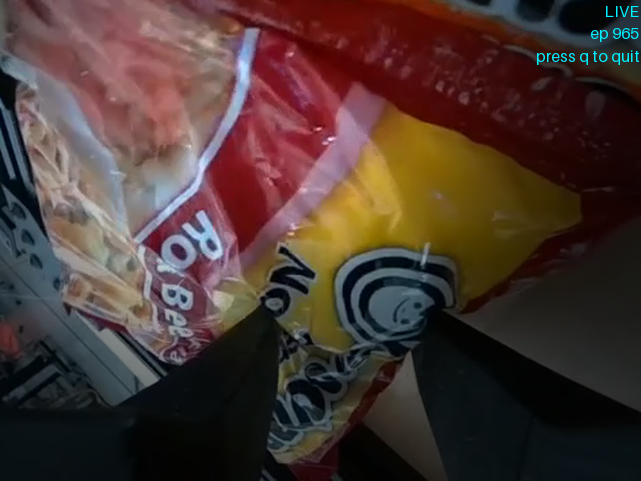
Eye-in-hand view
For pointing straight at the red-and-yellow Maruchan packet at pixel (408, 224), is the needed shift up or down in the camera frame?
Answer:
up
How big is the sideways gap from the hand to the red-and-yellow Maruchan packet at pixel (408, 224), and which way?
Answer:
9 mm to the right
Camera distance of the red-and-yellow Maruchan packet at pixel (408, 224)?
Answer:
81 mm
